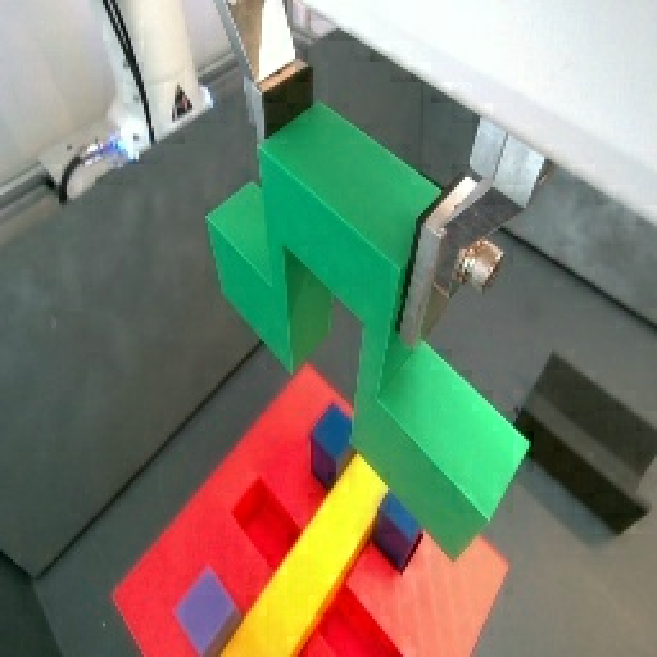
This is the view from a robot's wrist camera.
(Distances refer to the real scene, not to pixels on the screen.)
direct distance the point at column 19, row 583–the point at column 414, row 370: 15.4 inches
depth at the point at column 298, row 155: 5.9 inches
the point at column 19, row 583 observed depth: 14.1 inches
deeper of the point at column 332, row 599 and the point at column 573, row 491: The point at column 573, row 491
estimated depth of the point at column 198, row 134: 17.8 inches
